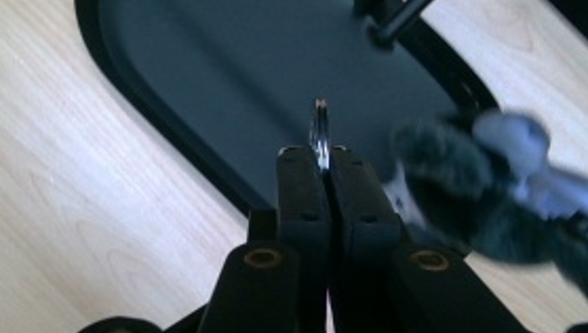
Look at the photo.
camera distance: the tray seen at (x=182, y=34) less than the charm seen at (x=521, y=203)?
No
Camera-to-pixel (x=152, y=171) range in m?
That's 0.303 m.
Could you tell me how far apart the charm seen at (x=521, y=203) and the tray seen at (x=182, y=34) really are in m?
Somewhere around 0.227 m.
